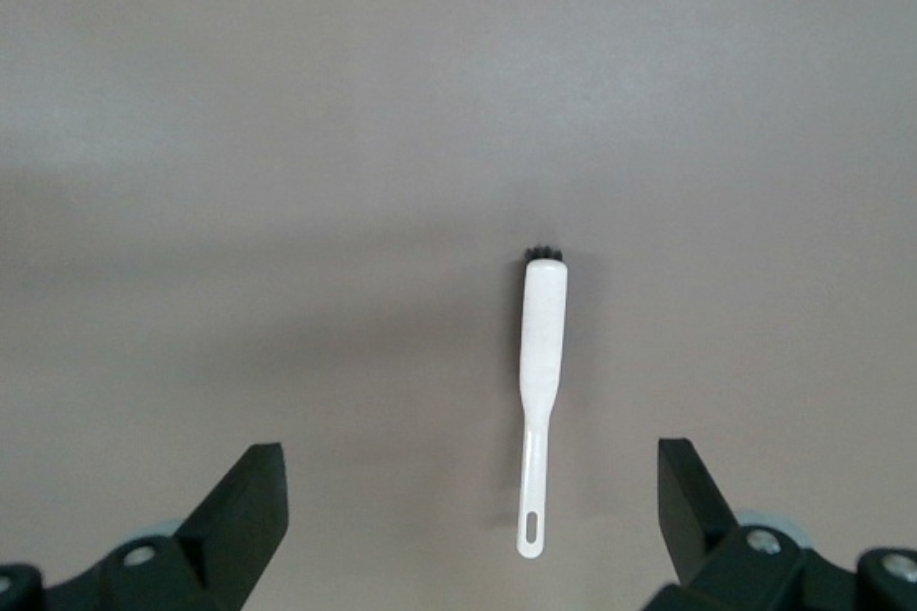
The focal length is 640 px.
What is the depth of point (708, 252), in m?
0.633
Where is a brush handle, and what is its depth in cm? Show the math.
Pixel: (533, 464)
Opposite edges: (529, 557), (536, 425)
Apparent span = √((536 - 529)² + (557 - 425)²) = 132 px
Real span ≈ 12.6 cm
Distance from the camera = focal length · real span / apparent span = 640 · 12.6 / 132 = 61.1 cm
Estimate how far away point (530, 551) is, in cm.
60.5
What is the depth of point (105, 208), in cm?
61.1
